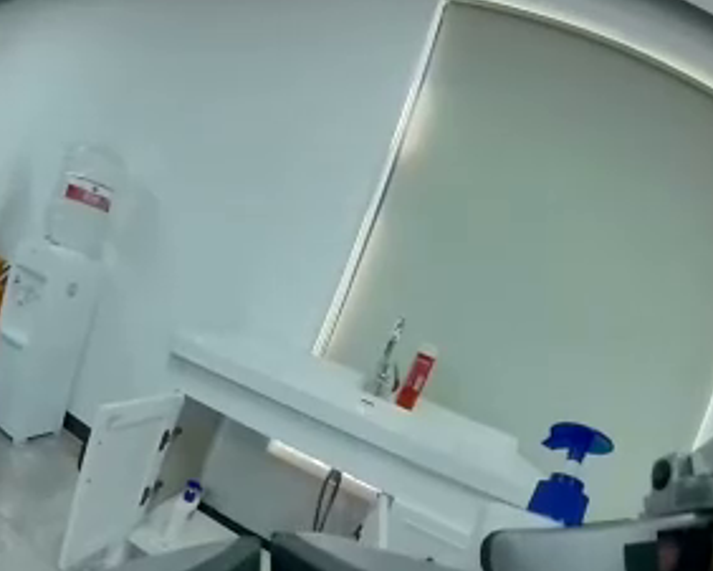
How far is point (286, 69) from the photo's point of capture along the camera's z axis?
1.607 m

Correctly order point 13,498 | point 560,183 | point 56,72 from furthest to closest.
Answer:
point 56,72 > point 560,183 > point 13,498

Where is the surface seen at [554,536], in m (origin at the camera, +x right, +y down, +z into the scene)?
(0.091, 0.103, 0.140)

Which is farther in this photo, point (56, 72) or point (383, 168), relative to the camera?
point (56, 72)

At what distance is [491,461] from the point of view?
926 millimetres

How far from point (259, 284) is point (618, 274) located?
1.421 m

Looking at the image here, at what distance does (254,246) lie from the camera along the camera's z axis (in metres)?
1.470

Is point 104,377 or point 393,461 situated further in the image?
point 104,377

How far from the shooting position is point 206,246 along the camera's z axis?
148.5 cm

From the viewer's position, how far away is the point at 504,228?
5.031ft

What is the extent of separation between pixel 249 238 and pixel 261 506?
1055 millimetres

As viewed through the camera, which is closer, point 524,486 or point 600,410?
point 524,486

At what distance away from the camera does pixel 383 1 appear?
165.5 centimetres

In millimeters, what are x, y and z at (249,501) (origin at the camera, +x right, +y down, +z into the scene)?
(-385, 823, 1262)

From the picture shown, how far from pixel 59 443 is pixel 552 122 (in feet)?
8.562

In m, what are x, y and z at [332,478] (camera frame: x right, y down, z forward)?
(-0.064, 0.672, 1.229)

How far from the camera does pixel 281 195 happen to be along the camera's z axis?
1.500 meters

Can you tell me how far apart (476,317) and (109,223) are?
162.1 centimetres

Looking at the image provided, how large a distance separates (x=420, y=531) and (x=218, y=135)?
5.369 ft

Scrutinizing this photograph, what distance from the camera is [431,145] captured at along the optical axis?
1.626m

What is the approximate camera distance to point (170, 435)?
0.864m

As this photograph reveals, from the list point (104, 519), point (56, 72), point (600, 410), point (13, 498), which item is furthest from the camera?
point (56, 72)

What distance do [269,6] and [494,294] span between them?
1.686 metres
